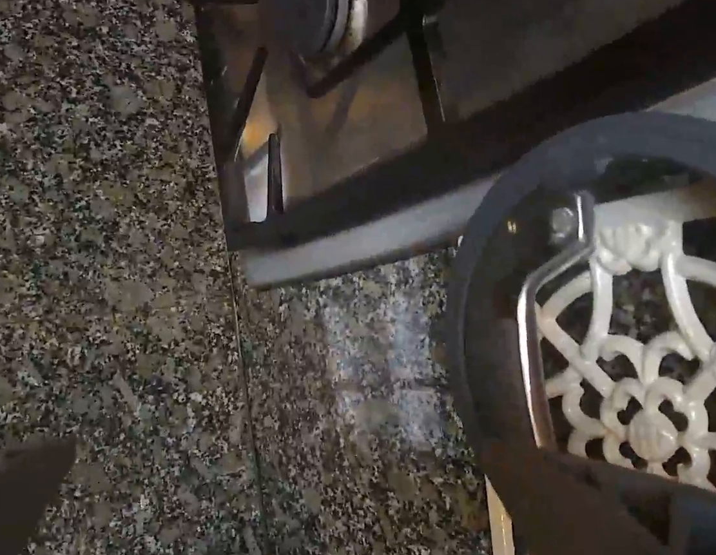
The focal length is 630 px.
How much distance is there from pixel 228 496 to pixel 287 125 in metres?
0.307

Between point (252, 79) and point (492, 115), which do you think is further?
point (252, 79)

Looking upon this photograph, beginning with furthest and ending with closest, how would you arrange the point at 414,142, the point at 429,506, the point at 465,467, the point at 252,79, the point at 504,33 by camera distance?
1. the point at 252,79
2. the point at 429,506
3. the point at 465,467
4. the point at 414,142
5. the point at 504,33

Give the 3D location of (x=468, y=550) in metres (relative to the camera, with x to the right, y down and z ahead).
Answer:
(0.061, 0.146, 0.336)

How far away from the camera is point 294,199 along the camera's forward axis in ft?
1.313

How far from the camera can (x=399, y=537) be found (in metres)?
0.382

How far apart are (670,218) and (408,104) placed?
0.445 ft

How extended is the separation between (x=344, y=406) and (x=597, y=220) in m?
0.231

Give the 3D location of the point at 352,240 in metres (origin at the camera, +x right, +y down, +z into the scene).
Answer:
(-0.001, -0.023, 0.396)

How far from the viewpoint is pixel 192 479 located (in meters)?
0.493

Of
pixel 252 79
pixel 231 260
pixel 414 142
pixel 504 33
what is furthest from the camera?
pixel 231 260

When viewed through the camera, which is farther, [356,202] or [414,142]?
[356,202]

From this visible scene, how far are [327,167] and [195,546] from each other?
1.068 feet

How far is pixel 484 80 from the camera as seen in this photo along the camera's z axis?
0.268m

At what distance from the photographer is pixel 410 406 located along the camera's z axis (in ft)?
1.203

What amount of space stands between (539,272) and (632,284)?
0.112ft

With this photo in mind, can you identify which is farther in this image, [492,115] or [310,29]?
[310,29]

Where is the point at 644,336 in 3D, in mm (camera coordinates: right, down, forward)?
(108, 22, 240)

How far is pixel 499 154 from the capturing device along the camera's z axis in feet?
0.871

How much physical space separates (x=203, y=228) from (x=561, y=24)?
367 millimetres

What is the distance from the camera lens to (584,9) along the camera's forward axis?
0.240 m

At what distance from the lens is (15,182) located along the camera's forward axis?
1.479 ft

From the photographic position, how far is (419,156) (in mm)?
302
